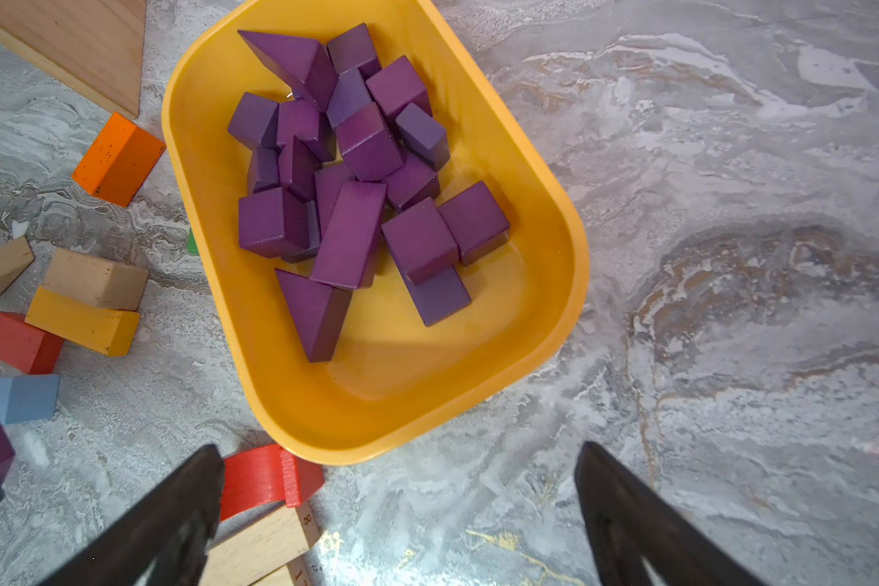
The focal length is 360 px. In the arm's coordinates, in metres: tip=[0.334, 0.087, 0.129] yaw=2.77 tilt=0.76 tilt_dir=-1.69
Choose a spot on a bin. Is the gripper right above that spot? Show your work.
Bin: pixel (406, 388)
Where the gripper would land: (424, 432)
Offset right in the picture ≈ -0.019 m
Offset up in the picture ≈ 0.013 m
Picture right, in the arm's axes = (cos(yaw), sin(yaw)) = (cos(2.77), sin(2.77)) = (-0.932, 0.363)
Picture up, in the arm's axes = (-sin(yaw), cos(yaw)) = (-0.363, -0.932)
Move = offset right × picture right + offset up × picture up = -0.019 × (-0.932, 0.363) + 0.013 × (-0.363, -0.932) = (0.013, -0.019) m
Target = tip + move = (0.334, 0.087) + (0.013, -0.019) = (0.347, 0.068) m
Distance to move = √(0.013² + (-0.019)²) = 0.023 m
Lined up (within 0.02 m)? 0.023 ≥ 0.02, so no
